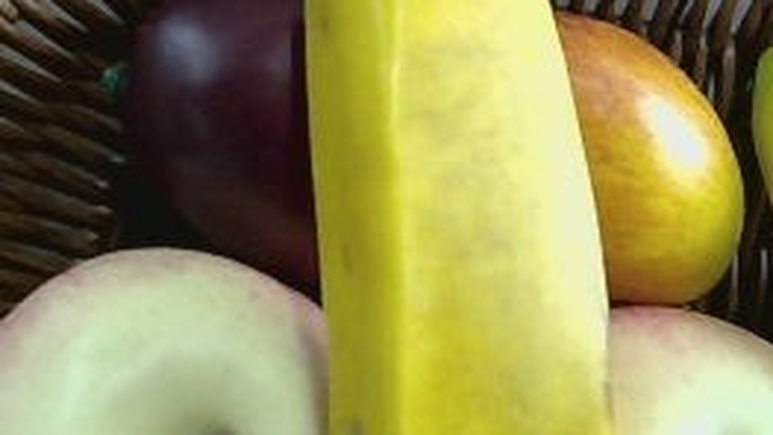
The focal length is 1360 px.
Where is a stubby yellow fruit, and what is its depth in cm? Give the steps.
Location: (662, 163)
Endpoints: (638, 37), (688, 300)
Span in pixels = √((688 − 638)² + (300 − 37)²) = 268 px
True span ≈ 5.0 cm
Depth = focal length × true span / span in pixels = 1360 × 5.0 / 268 = 25.4 cm
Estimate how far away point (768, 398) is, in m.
0.227
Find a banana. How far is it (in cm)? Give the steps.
Location: (454, 201)
Endpoints: (323, 291), (608, 307)
Span in pixels = √((608 − 323)² + (307 − 291)²) = 285 px
True span ≈ 4.3 cm
Depth = focal length × true span / span in pixels = 1360 × 4.3 / 285 = 20.5 cm
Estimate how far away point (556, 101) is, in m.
0.212
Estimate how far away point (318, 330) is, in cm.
23.7
